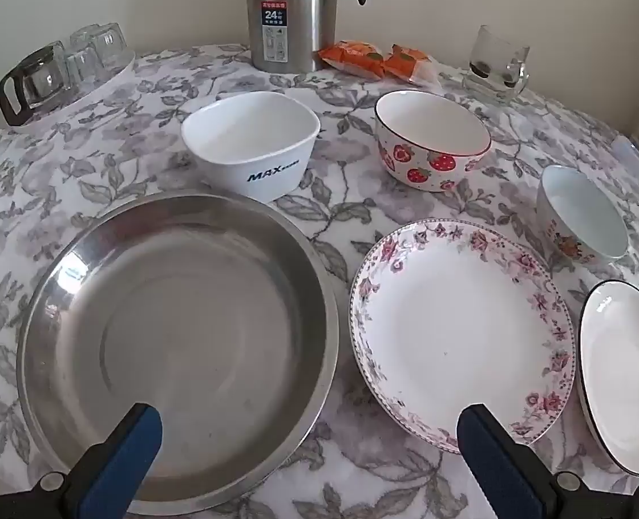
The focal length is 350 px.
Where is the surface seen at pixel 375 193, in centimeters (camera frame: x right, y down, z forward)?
(5.2, -6.2, 31.8)

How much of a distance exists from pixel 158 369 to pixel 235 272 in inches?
3.64

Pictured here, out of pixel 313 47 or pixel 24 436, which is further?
pixel 313 47

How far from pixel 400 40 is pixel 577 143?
0.349 metres

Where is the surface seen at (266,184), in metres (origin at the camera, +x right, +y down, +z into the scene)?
(-0.042, -0.062, 0.279)

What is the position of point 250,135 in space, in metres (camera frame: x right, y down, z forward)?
(-0.068, -0.127, 0.335)

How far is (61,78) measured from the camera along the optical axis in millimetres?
413

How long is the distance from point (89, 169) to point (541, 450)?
513 millimetres

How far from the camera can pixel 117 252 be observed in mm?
262

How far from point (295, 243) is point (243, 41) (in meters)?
0.525

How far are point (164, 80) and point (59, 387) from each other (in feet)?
1.533

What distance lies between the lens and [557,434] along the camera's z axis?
19.5cm

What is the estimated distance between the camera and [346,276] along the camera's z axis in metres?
0.264

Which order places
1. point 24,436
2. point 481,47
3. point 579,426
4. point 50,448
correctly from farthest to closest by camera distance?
point 481,47 → point 579,426 → point 24,436 → point 50,448

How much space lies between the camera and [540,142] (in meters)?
0.410

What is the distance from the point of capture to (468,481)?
0.179 m

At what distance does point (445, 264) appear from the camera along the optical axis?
27.0cm

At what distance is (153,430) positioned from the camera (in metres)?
0.087

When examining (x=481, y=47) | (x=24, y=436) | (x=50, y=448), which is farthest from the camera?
(x=481, y=47)

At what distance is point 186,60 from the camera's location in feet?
1.657

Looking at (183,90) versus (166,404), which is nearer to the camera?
(166,404)

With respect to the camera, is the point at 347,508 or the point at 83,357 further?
the point at 83,357

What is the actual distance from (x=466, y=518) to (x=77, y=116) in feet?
2.180
